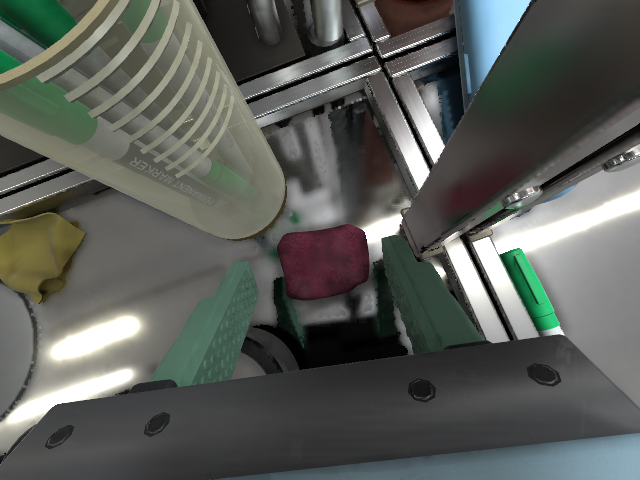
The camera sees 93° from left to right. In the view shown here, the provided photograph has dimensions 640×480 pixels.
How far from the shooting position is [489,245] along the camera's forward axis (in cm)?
16.7

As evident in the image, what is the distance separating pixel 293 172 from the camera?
201mm

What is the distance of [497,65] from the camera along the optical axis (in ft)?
0.20

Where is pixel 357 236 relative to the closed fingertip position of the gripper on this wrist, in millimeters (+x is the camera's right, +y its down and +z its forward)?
(23, -15, 22)

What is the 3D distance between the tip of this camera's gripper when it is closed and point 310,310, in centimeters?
4.2

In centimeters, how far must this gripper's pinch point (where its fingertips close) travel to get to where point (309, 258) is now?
2.4

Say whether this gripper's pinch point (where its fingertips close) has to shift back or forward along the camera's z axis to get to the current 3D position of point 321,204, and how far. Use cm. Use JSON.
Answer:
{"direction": "forward", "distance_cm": 4.2}

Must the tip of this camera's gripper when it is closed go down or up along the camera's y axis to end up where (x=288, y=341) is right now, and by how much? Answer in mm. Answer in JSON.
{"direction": "down", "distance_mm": 46}

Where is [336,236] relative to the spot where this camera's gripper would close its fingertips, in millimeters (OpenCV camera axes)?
(11, -15, 24)

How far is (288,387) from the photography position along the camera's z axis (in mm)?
61

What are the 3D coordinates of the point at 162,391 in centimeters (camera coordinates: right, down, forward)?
(-3.4, 3.3, 6.6)

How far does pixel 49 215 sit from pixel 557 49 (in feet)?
0.88

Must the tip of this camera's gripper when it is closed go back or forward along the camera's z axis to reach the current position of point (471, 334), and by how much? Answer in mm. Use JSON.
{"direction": "back", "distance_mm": 72}

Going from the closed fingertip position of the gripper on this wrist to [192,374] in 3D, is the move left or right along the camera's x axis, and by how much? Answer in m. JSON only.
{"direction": "left", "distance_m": 0.035}

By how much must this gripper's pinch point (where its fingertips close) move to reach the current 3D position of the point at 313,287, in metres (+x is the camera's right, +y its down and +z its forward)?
(-0.003, 0.014, 0.020)

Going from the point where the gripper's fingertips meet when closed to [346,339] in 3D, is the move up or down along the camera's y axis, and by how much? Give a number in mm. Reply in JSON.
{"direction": "down", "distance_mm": 44}

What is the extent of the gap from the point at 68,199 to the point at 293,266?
0.553 ft

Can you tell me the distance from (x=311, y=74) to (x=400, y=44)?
0.198 ft

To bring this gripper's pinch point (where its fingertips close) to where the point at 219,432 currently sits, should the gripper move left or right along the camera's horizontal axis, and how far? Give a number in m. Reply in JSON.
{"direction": "left", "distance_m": 0.017}

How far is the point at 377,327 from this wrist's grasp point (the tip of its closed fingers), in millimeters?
56
